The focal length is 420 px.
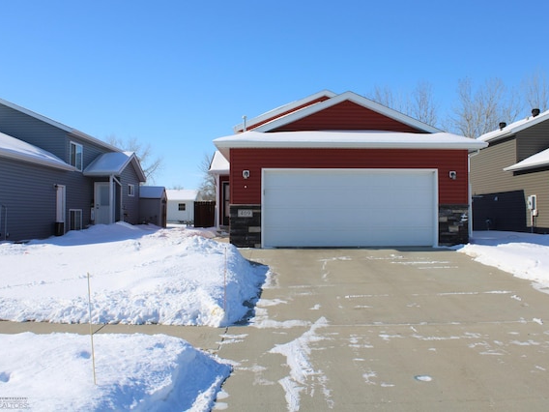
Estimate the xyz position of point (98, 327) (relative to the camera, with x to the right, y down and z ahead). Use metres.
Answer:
(-2.27, 1.57, 5.43)

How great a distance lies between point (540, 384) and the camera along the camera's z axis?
3.82 meters

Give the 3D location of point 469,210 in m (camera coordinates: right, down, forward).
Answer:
(5.98, 0.13, 12.75)

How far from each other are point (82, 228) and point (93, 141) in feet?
15.1

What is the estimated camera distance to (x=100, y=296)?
20.4ft

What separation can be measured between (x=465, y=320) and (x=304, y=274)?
3580 millimetres

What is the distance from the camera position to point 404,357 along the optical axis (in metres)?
4.52

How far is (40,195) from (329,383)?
55.0 feet

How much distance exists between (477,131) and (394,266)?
28.2 metres

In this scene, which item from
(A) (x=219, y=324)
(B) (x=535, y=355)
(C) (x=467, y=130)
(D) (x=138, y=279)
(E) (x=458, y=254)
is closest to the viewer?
(B) (x=535, y=355)

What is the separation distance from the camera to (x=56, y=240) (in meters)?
15.5

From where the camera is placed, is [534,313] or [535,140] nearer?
[534,313]

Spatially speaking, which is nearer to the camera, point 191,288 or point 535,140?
point 191,288

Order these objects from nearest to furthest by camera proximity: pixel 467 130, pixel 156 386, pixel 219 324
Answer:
pixel 156 386 < pixel 219 324 < pixel 467 130

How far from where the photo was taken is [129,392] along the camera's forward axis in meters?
3.20

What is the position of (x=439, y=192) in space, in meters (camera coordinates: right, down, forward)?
(4.93, -0.39, 12.45)

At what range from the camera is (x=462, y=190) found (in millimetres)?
12585

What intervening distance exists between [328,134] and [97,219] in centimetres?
1448

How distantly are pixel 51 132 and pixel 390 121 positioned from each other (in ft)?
48.6

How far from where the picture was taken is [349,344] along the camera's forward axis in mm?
4937

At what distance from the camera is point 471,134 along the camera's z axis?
109 ft

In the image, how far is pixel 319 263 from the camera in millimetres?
9806
